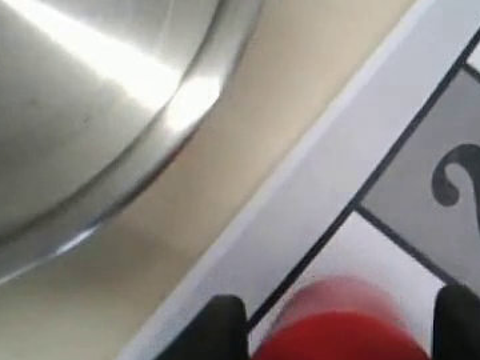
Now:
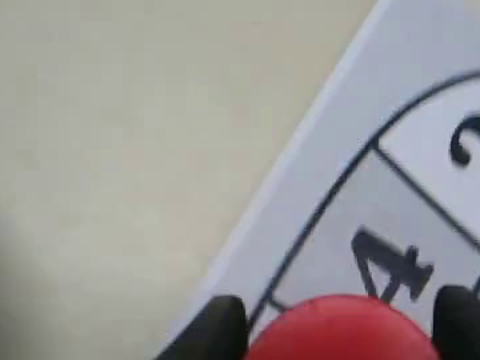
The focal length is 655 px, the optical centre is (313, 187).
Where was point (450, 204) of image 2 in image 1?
out of view
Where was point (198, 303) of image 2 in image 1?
out of view
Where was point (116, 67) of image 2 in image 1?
out of view
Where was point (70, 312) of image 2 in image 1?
out of view
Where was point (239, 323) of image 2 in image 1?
on the gripper
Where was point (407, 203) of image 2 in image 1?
out of view
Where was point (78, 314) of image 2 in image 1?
out of view
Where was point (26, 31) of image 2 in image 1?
out of view
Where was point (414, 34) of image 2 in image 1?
out of view
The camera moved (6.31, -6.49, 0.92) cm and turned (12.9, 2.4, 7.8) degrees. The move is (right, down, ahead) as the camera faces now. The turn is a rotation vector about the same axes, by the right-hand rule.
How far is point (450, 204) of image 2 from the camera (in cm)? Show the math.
In image 1: out of view, so can't triangulate
Estimated depth ≈ 18.4 cm
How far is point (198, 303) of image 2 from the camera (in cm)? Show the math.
In image 1: out of view, so can't triangulate
Estimated depth ≈ 17.6 cm
